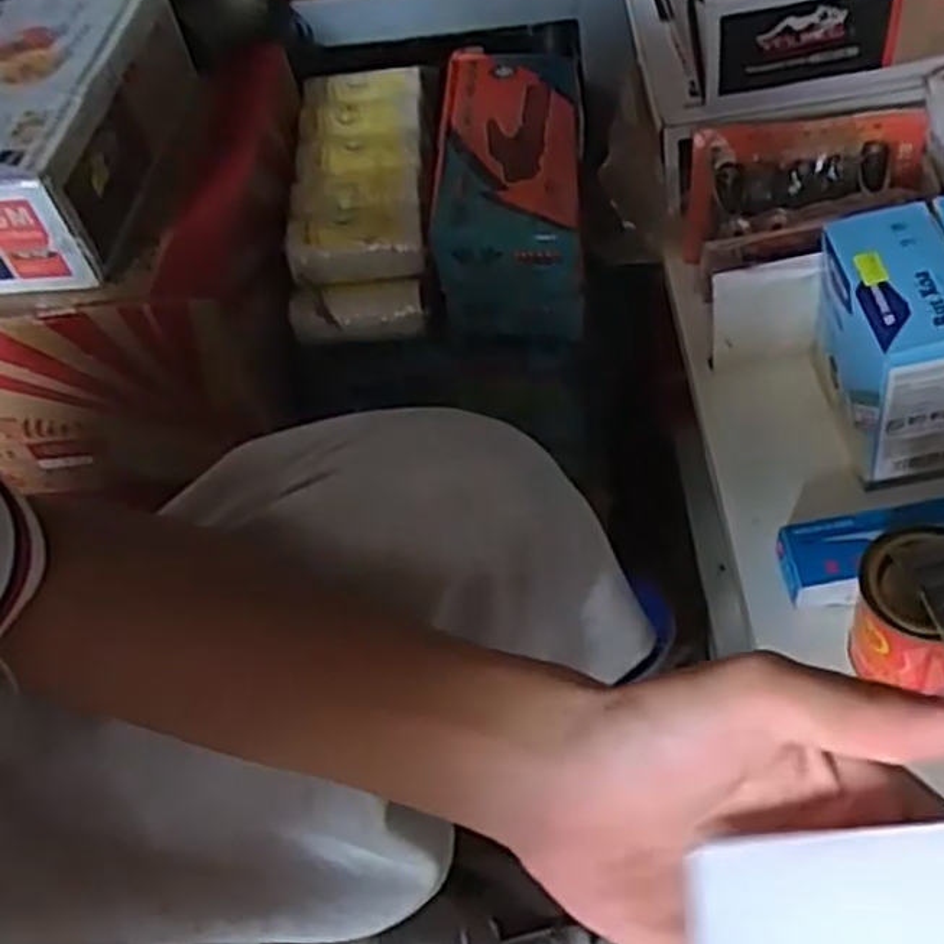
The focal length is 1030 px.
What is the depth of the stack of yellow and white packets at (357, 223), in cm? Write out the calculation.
Edges: (362, 71), (354, 342)
Actual size ≈ 19.9 cm
Size in pixels = √((362 - 354)² + (342 - 71)²) = 271 px
Distance from the camera = focal length · actual size / size in pixels = 1030 · 19.9 / 271 = 75.6 cm
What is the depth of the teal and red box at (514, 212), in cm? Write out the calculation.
Edges: (506, 55), (506, 340)
Actual size ≈ 21.0 cm
Size in pixels = 340 - 55 = 285 px
Distance from the camera = focal length · actual size / size in pixels = 1030 · 21.0 / 285 = 75.9 cm
